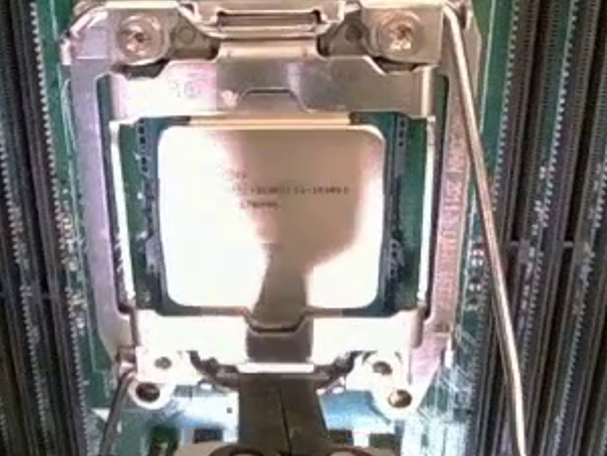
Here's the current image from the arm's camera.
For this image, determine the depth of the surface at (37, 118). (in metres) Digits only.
0.150
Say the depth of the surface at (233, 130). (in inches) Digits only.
5.8
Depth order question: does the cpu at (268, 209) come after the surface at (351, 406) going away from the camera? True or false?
false
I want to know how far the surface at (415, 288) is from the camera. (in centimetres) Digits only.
16.7
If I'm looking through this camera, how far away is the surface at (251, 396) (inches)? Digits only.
5.7
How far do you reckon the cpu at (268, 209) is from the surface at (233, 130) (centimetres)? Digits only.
1.7
